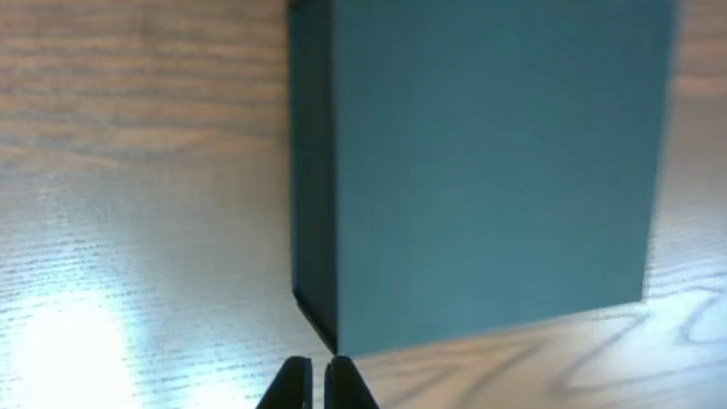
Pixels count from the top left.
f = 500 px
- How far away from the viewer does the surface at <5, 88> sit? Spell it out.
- Nine inches.
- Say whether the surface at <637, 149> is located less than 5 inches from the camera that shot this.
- No.
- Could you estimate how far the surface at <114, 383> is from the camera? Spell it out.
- Eleven inches.
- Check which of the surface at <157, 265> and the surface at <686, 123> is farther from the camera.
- The surface at <686, 123>.
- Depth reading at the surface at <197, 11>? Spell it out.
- Eleven inches.
